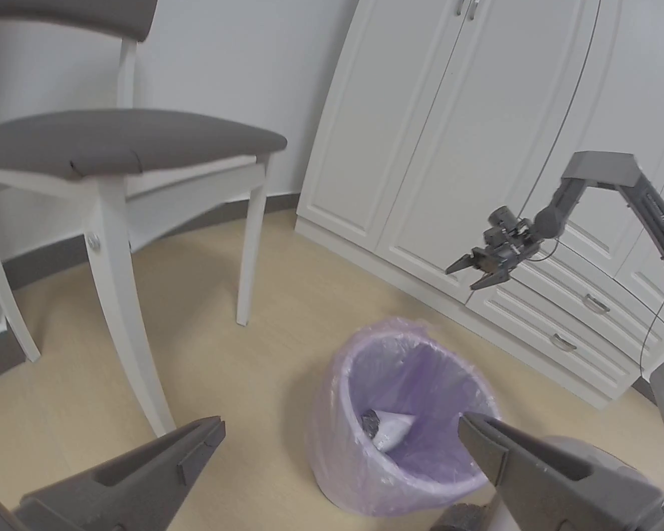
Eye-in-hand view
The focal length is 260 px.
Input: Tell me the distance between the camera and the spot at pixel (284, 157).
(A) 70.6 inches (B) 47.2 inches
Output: (B) 47.2 inches
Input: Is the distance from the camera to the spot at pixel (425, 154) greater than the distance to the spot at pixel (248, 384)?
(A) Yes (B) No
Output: (A) Yes
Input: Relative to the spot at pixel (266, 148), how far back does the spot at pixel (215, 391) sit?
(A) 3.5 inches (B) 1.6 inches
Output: (A) 3.5 inches
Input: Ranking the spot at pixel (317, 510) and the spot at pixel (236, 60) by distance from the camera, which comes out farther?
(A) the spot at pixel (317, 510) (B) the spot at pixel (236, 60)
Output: (B) the spot at pixel (236, 60)
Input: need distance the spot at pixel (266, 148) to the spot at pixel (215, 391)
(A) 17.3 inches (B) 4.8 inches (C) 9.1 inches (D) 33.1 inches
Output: (A) 17.3 inches
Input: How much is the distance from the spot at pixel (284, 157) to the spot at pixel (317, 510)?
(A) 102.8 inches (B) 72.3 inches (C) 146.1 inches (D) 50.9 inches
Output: (D) 50.9 inches
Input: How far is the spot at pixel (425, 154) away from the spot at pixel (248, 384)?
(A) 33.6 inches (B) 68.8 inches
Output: (A) 33.6 inches
